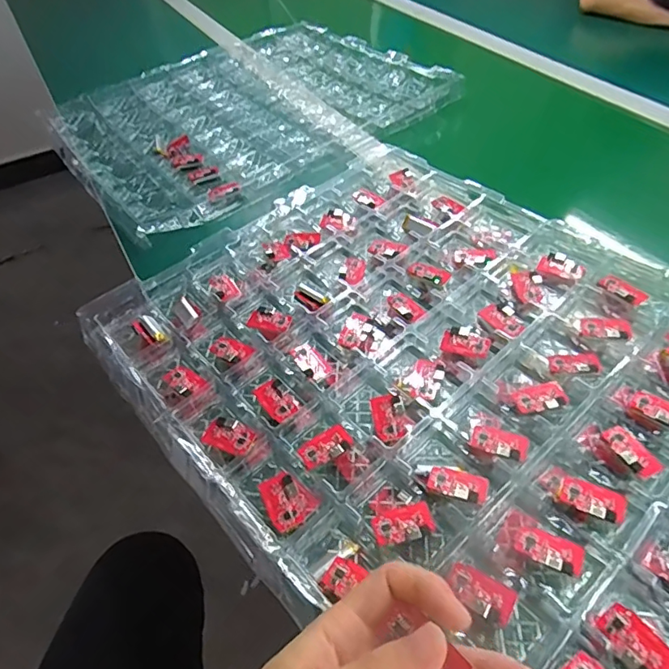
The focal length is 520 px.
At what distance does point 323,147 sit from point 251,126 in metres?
0.127

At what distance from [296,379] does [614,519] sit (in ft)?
0.736

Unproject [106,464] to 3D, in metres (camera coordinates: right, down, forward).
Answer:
(-0.513, 0.293, 1.176)

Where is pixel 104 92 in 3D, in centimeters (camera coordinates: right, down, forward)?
(-32.6, -34.4, 74.2)

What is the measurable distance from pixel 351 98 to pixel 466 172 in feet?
2.496

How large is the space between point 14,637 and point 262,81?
1188mm

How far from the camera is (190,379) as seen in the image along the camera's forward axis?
1.304 ft

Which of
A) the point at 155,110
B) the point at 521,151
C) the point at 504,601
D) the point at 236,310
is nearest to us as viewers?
the point at 504,601

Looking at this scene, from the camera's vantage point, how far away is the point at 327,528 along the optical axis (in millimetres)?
319

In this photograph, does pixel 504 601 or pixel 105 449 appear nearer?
pixel 504 601

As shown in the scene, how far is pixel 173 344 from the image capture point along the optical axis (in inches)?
16.76

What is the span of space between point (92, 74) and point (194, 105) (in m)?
0.433

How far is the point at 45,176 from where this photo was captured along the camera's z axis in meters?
2.151

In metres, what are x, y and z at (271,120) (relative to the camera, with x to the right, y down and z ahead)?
(-0.084, -0.288, 0.701)

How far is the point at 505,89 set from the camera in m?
1.299

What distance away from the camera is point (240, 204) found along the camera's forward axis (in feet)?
1.921

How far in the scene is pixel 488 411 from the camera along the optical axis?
1.240ft

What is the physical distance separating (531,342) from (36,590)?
1.180 m

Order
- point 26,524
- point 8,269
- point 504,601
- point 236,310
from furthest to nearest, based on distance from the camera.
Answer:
1. point 8,269
2. point 26,524
3. point 236,310
4. point 504,601

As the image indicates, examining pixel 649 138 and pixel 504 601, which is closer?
pixel 504 601

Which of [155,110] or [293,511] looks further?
[155,110]

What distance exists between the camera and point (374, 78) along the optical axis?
0.756m

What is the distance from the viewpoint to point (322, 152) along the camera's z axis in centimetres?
62.7
